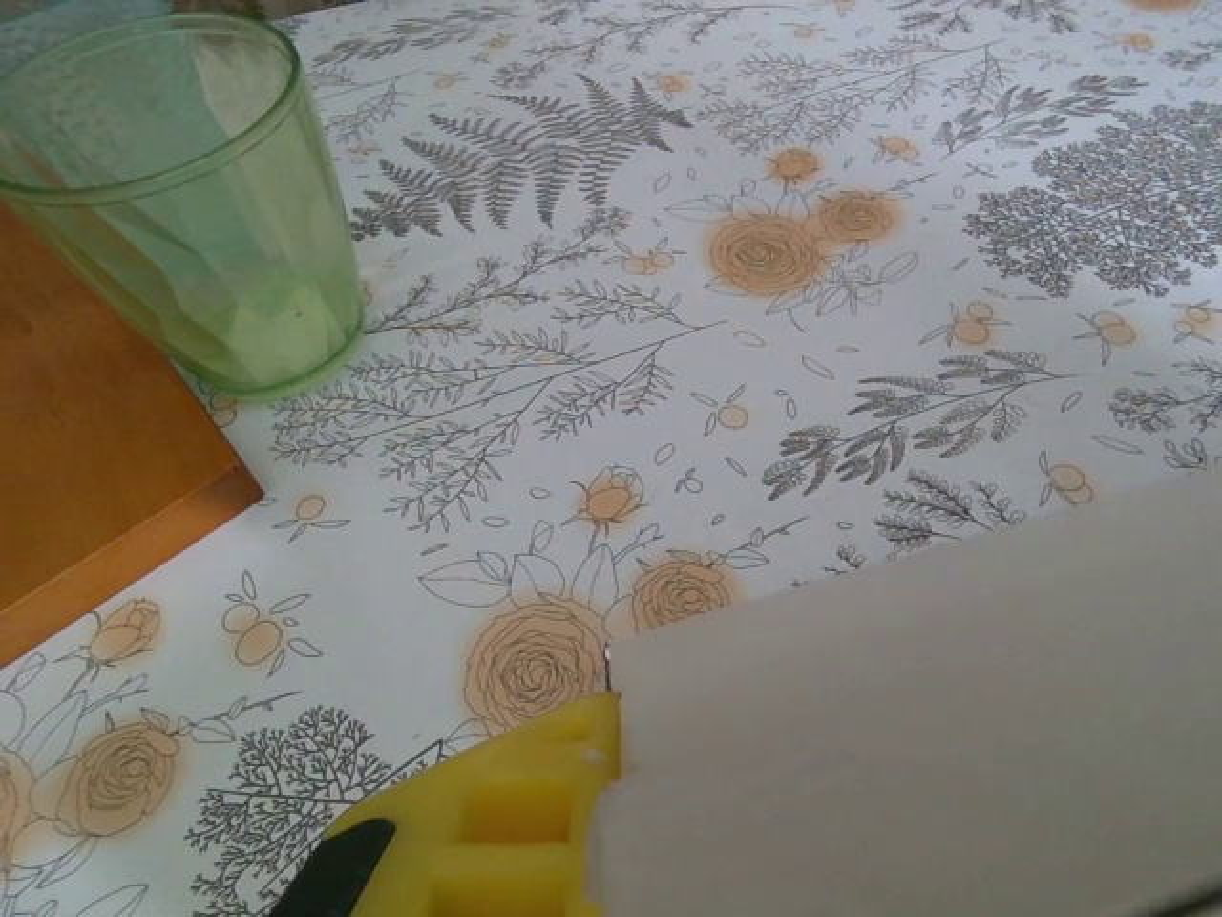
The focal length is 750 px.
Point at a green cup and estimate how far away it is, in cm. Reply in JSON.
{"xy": [163, 144], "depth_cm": 23.1}
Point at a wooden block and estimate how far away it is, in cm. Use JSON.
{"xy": [121, 472], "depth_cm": 21.2}
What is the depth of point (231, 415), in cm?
24.5
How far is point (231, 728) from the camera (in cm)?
18.8
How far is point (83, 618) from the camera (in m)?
0.207
